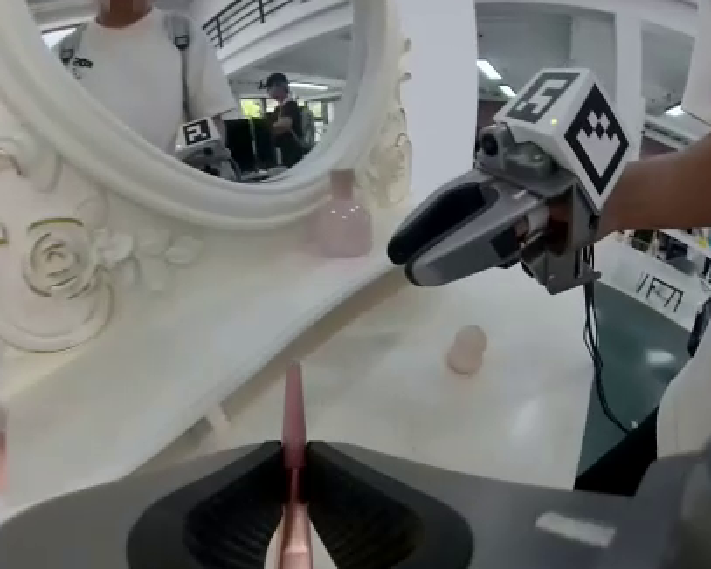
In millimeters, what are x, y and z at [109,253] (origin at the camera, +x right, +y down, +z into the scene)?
(-199, -33, 159)

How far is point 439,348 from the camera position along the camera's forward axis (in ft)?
1.098

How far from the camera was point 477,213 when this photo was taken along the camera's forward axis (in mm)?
183

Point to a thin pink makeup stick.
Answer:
[294, 402]

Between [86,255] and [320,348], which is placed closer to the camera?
[86,255]

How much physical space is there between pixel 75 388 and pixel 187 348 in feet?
0.346

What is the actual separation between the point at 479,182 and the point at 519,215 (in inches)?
2.35

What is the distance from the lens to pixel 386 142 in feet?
1.451

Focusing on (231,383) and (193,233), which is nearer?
(231,383)

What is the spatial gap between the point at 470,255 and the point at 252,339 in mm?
175

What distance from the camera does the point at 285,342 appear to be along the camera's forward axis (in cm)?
21.1

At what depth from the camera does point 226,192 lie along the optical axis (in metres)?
0.232

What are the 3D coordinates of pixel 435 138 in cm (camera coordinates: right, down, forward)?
(20.6, -35.7, 63.1)

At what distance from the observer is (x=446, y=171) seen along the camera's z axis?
30.52 inches

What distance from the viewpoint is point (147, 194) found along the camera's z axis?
17.0 centimetres

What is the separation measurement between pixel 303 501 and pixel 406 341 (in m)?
0.274

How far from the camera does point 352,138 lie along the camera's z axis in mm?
372

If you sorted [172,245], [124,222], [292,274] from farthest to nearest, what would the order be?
[292,274] > [172,245] > [124,222]
